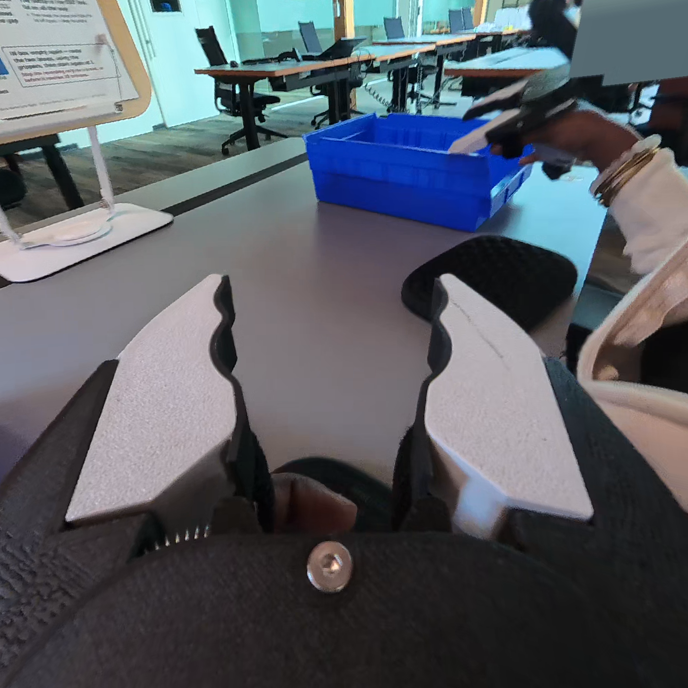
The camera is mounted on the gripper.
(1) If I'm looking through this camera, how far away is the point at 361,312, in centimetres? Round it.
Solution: 38 centimetres from the camera.
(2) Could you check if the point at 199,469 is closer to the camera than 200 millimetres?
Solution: yes
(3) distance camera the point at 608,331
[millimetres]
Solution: It's about 191 millimetres away.
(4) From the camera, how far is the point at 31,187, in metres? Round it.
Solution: I'd say 2.94 metres.
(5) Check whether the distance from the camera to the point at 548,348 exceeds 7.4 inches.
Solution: yes
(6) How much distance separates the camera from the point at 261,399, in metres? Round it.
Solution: Close to 0.30 metres.
